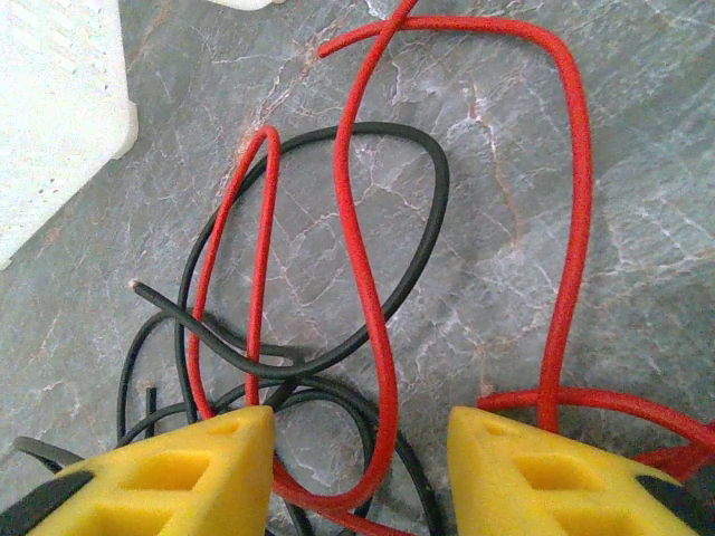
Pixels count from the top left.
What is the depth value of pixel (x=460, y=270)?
Maybe 10 cm.
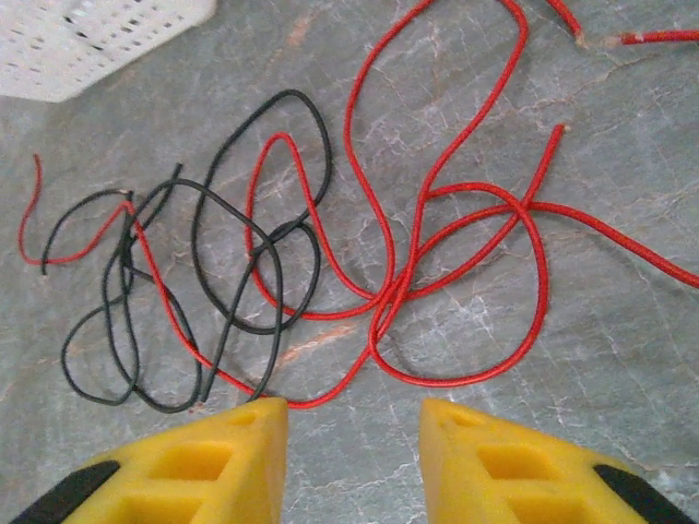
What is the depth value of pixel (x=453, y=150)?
Maybe 17 cm.
